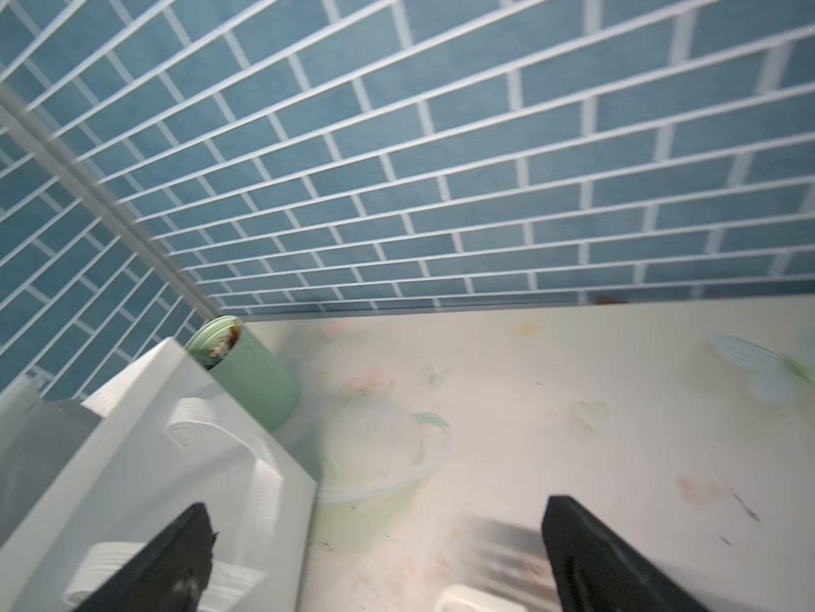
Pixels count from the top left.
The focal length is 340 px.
Would the gripper have to move left or right to meet the green pencil holder at <249, 373>?

Looks like left.

Guess how far the green pencil holder at <249, 373> is from the lens. (Unit: inches)

19.9 inches from the camera.

